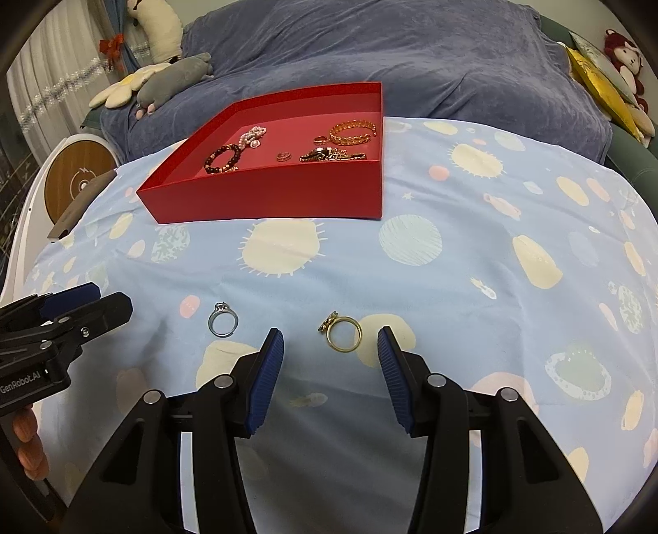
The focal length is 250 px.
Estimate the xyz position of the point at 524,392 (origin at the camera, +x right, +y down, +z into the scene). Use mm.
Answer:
(108, 70, 96)

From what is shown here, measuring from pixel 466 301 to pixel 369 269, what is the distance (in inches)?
2.60

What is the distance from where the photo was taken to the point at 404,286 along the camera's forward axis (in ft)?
0.497

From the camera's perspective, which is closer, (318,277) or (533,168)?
(318,277)

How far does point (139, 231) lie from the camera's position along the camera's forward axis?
23.3 cm

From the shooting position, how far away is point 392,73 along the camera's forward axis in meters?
0.562

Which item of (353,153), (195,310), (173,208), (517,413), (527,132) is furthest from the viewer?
(527,132)

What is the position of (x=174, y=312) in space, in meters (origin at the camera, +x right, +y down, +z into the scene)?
(-0.116, 0.034, 0.162)

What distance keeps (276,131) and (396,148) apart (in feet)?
0.578

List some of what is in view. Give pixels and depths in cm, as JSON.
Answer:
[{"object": "planet-print cloth", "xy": [452, 267], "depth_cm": 15.4}]

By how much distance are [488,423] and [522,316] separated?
0.311 feet

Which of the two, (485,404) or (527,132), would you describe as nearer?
(485,404)

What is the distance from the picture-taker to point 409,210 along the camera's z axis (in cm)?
19.0

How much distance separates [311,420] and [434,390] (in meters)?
0.070

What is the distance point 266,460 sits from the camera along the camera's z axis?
9.8 centimetres

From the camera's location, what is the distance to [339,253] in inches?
6.82

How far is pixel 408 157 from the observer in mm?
235

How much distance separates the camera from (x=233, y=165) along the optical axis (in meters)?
0.278
